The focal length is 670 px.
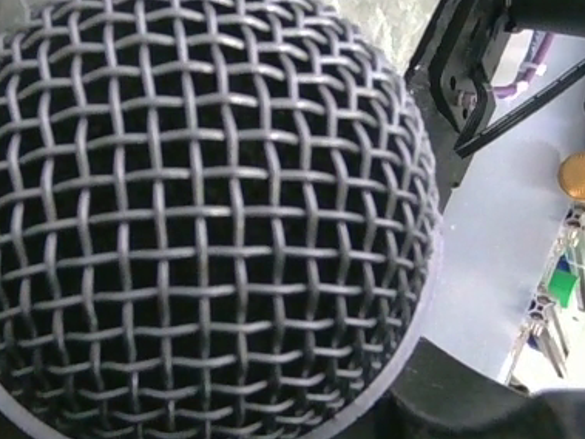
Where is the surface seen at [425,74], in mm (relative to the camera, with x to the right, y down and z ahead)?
(73, -81, 373)

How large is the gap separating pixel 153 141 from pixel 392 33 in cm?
28.6

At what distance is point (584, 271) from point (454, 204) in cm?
54.7

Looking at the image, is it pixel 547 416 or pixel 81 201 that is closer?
pixel 547 416

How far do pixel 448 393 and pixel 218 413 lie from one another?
25 millimetres

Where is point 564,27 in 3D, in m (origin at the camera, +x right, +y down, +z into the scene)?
(0.156, -0.111, 0.386)

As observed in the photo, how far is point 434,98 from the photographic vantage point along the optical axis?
0.387 m

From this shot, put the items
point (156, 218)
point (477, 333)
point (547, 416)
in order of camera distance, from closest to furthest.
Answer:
1. point (547, 416)
2. point (156, 218)
3. point (477, 333)

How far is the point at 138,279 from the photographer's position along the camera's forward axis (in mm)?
64

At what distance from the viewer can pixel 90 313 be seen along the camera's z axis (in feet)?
0.209

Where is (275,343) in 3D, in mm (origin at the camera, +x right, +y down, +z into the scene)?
(-2, 12, 67)

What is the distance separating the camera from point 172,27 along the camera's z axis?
7.0 centimetres

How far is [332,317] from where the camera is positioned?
0.069 m

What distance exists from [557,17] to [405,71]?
103 millimetres

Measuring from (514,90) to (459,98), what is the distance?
0.115 metres

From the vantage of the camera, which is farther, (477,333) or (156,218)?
(477,333)

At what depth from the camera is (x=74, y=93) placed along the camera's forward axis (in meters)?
0.067

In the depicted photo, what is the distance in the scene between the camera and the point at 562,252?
0.843 meters

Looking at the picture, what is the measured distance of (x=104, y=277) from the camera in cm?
6.4

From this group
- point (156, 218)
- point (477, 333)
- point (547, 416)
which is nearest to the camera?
point (547, 416)

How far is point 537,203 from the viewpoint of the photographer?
26.11 inches

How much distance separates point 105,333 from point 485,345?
2.115ft
